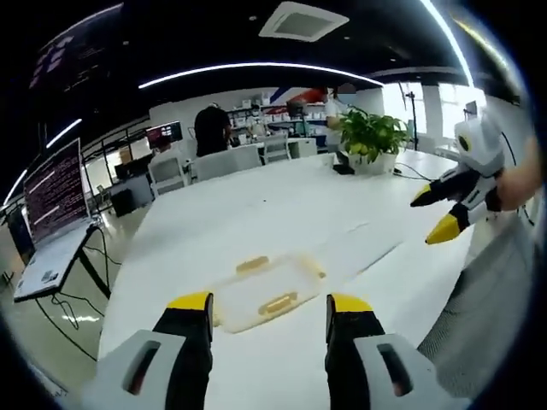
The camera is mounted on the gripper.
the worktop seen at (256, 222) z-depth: 0.50 m.
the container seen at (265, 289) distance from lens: 0.28 m.
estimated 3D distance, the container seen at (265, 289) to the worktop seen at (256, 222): 0.24 m.
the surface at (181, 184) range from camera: 2.15 m.
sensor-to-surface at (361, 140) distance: 0.70 m.
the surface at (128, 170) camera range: 3.82 m.
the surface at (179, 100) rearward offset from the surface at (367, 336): 4.27 m.
